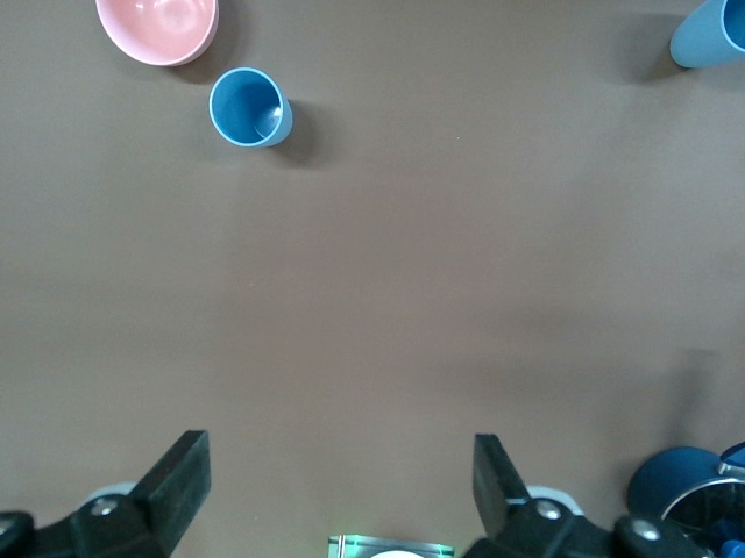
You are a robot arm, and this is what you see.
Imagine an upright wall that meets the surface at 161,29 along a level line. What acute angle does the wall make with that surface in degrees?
Approx. 80°
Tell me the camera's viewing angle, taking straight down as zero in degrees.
Approx. 12°
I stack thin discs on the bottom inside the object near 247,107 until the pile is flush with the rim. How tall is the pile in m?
Approx. 0.105 m
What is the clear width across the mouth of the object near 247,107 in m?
Approx. 0.071 m
